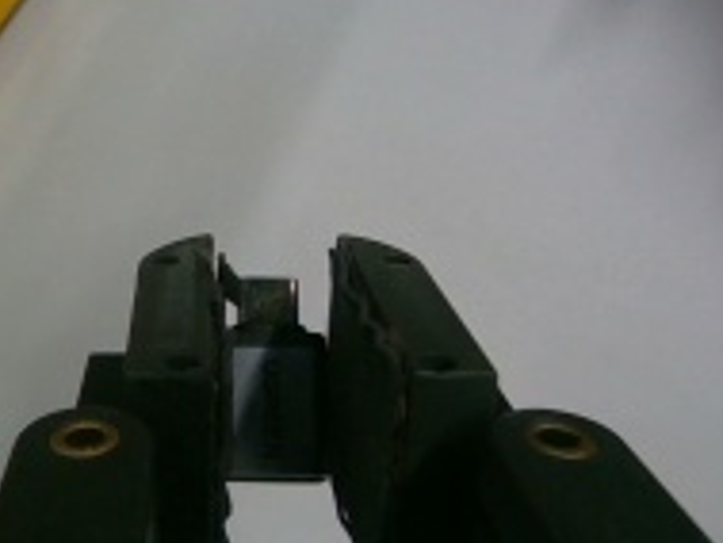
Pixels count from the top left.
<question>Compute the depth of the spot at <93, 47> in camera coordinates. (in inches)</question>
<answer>The spot at <93, 47> has a depth from the camera of 12.6 in.</answer>
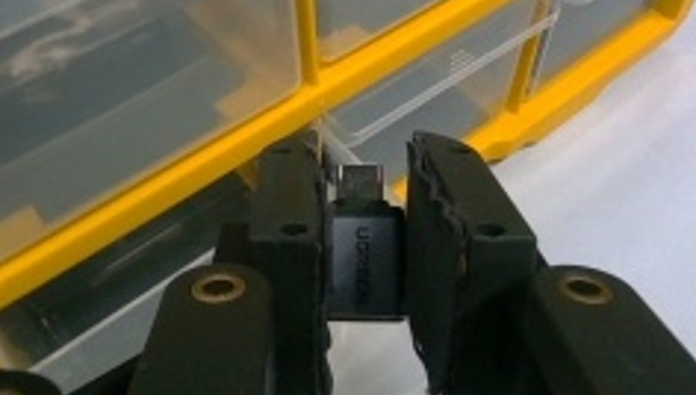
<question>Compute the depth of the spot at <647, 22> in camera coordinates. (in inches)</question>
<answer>The spot at <647, 22> has a depth from the camera of 14.2 in.</answer>
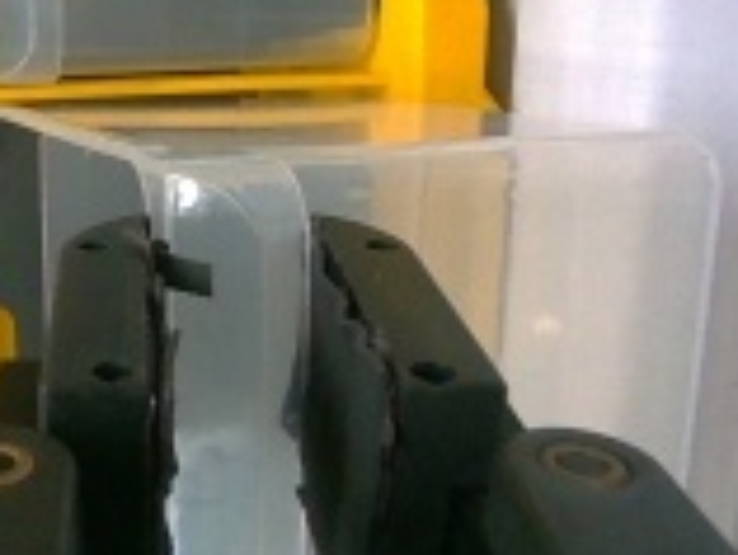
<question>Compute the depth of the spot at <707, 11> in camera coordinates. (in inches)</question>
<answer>The spot at <707, 11> has a depth from the camera of 6.9 in.</answer>
